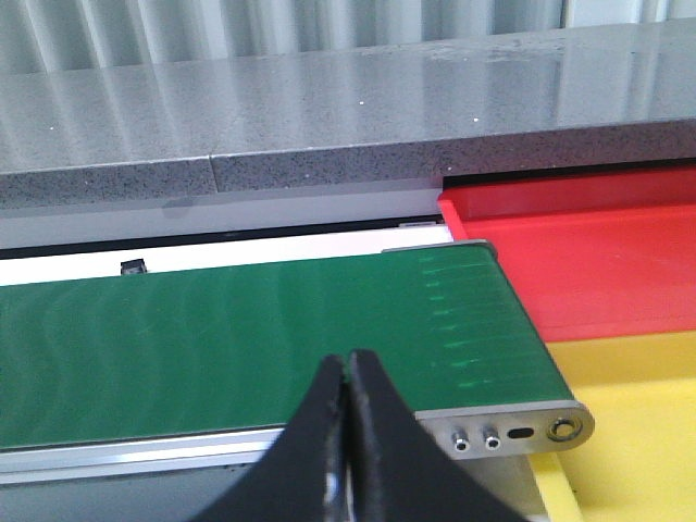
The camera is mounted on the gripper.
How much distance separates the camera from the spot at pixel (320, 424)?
approx. 8 centimetres
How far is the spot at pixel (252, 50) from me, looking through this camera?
approx. 110 centimetres
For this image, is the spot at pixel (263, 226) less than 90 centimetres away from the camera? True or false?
true
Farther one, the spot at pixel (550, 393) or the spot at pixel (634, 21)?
the spot at pixel (634, 21)
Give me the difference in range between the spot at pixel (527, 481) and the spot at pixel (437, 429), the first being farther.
approx. 4 centimetres
